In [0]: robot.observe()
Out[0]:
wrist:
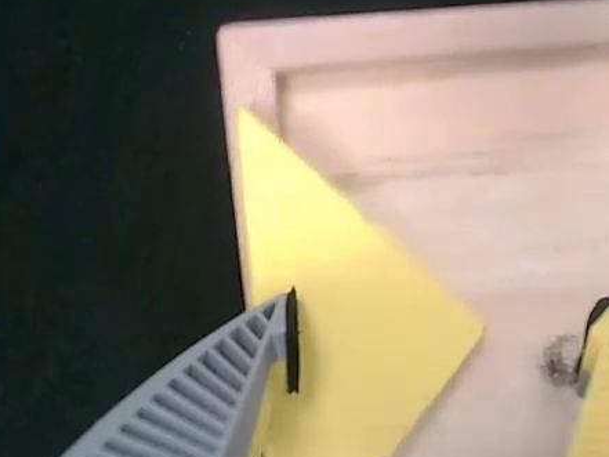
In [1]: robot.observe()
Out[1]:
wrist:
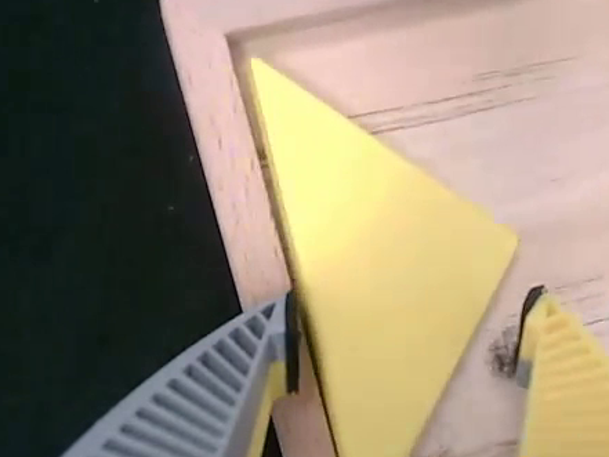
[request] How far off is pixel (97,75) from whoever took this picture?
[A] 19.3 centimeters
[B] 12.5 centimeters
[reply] [B] 12.5 centimeters
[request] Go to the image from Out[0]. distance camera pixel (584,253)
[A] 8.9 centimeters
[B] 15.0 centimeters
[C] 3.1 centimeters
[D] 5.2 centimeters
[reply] [B] 15.0 centimeters
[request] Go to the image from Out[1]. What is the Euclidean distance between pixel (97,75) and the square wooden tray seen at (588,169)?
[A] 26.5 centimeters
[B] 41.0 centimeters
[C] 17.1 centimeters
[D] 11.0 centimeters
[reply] [D] 11.0 centimeters
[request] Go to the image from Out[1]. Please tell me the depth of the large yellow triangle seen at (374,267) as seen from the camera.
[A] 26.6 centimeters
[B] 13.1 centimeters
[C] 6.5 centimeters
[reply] [B] 13.1 centimeters
